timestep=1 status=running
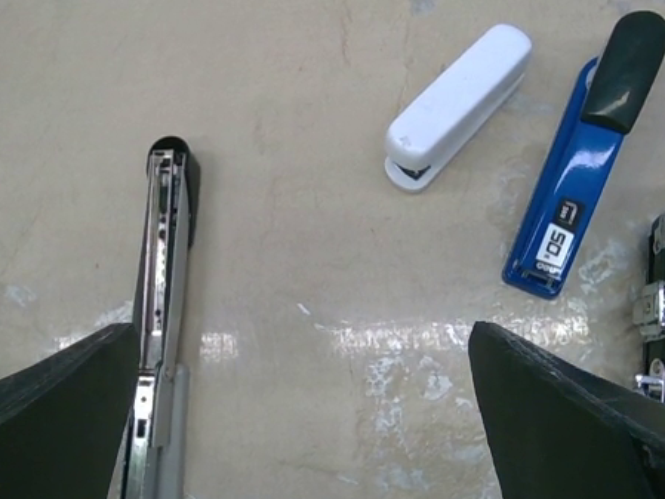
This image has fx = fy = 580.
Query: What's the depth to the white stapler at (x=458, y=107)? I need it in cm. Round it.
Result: 32 centimetres
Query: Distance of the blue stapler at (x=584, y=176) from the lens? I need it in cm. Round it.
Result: 30 centimetres
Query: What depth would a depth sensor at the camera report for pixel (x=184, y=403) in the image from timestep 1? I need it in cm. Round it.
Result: 34 centimetres
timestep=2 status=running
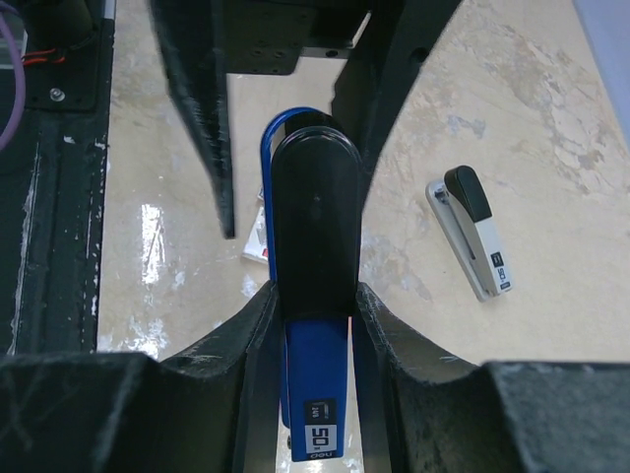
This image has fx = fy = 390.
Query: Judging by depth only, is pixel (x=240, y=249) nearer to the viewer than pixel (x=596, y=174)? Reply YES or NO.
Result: YES
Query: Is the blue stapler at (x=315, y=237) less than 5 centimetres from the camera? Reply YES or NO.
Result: NO
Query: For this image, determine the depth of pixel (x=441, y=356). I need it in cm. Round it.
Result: 8 centimetres
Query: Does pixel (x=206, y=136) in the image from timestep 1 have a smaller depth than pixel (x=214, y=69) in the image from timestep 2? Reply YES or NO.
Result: NO
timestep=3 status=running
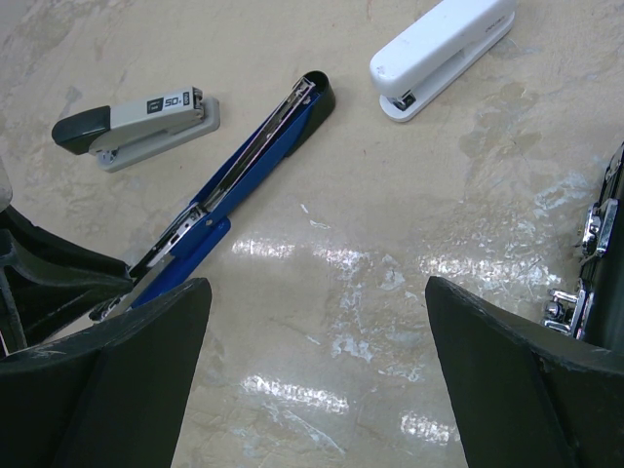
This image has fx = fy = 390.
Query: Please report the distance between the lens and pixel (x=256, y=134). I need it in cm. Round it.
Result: 29 centimetres
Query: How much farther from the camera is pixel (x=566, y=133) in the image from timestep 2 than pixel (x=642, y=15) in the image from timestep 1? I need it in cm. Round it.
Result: 25 centimetres
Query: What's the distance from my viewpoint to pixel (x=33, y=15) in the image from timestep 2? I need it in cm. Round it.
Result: 37 centimetres
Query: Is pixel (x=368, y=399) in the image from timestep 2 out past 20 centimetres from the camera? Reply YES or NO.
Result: NO
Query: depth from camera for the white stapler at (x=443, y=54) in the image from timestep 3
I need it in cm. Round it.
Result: 24 centimetres
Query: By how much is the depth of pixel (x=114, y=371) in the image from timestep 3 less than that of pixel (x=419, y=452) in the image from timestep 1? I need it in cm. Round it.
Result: 24 centimetres
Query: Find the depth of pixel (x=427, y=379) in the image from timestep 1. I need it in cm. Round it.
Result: 33 centimetres
